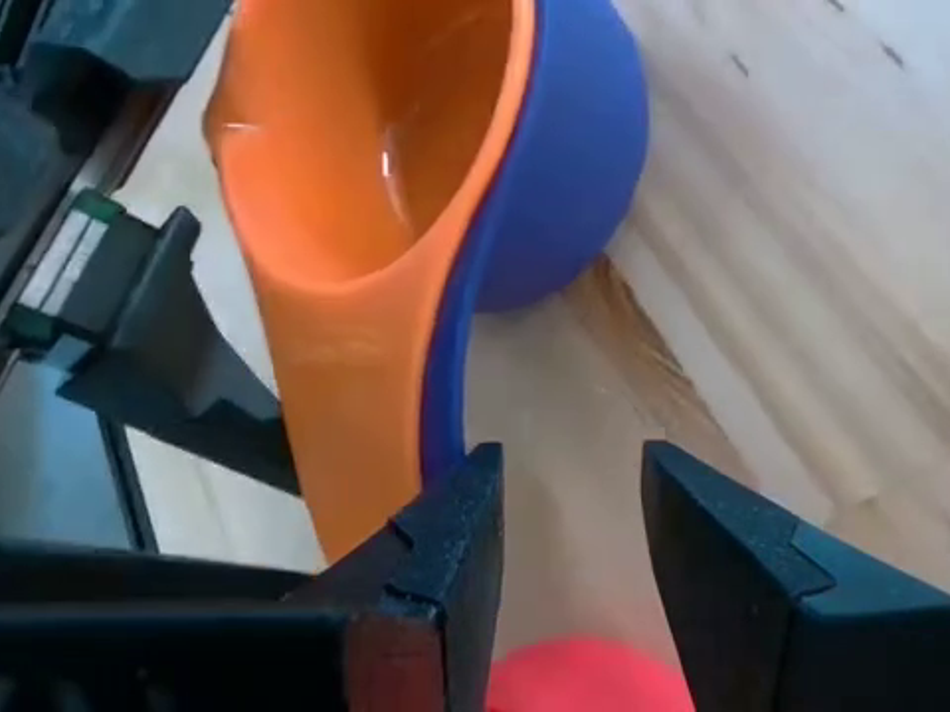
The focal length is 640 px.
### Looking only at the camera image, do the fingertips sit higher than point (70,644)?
Yep.

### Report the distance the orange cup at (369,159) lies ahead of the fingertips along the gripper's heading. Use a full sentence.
Ignoring sideways offset, the orange cup at (369,159) is ahead of the fingertips along the tool axis by 3 inches.

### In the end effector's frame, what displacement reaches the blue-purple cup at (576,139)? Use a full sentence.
Measured from the fingertips in the gripper frame, the blue-purple cup at (576,139) lies 0 inches left, 2 inches up and 1 inch forward.

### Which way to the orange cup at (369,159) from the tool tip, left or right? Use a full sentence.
With the gripper as reference, the orange cup at (369,159) sits to the left.

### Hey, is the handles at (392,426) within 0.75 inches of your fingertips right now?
nope

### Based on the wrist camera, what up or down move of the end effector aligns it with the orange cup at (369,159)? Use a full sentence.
In the tool frame, the up-or-down offset from the tool line to the orange cup at (369,159) is 2 inches up.

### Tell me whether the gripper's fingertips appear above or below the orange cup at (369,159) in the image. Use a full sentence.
In the image, the gripper's fingertips are below the orange cup at (369,159).

